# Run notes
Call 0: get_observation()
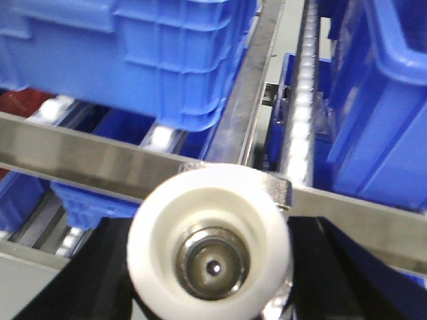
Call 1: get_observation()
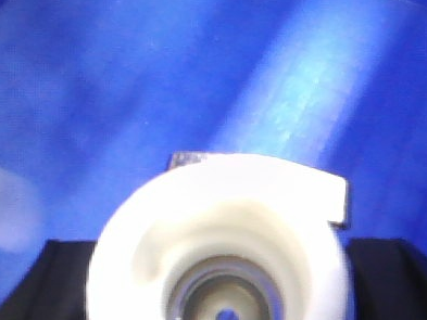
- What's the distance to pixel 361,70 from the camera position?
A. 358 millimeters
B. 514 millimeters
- A
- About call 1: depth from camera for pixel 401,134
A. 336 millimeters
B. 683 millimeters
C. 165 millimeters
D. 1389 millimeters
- A
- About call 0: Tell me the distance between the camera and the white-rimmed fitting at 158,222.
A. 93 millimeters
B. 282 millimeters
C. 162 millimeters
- A
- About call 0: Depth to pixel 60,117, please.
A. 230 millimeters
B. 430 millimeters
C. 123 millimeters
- B
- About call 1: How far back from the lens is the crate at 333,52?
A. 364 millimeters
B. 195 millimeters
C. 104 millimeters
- A
